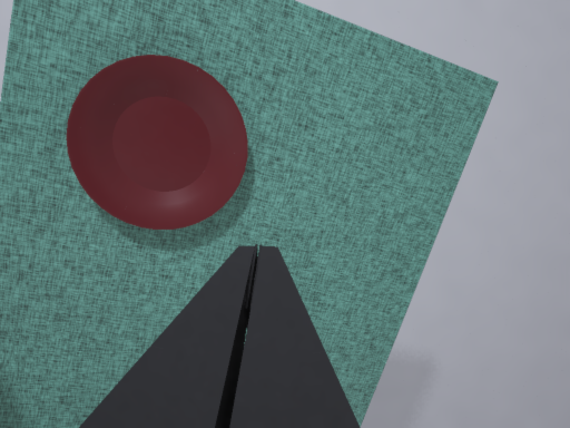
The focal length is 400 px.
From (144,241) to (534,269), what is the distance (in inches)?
68.58

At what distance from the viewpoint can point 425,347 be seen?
167.2cm

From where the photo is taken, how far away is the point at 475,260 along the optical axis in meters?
1.598

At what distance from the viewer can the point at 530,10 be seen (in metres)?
1.346

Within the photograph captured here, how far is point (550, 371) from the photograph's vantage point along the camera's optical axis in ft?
6.161

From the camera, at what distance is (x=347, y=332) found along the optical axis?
1.797 ft

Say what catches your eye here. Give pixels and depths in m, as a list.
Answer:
- plate (157,142): 0.421 m

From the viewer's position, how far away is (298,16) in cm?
41.8

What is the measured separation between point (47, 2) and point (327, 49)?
0.910 ft

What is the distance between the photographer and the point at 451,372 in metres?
1.745

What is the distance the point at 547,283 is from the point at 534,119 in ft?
2.384

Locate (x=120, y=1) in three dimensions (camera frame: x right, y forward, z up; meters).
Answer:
(-0.158, 0.381, 0.204)

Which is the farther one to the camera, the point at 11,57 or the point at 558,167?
the point at 558,167

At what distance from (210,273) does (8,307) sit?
224 millimetres

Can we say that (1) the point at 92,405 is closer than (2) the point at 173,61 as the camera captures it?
No

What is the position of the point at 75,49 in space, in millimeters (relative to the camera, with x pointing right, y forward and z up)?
(-204, 384, 160)

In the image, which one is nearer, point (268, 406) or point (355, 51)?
point (268, 406)

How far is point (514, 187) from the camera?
1538mm
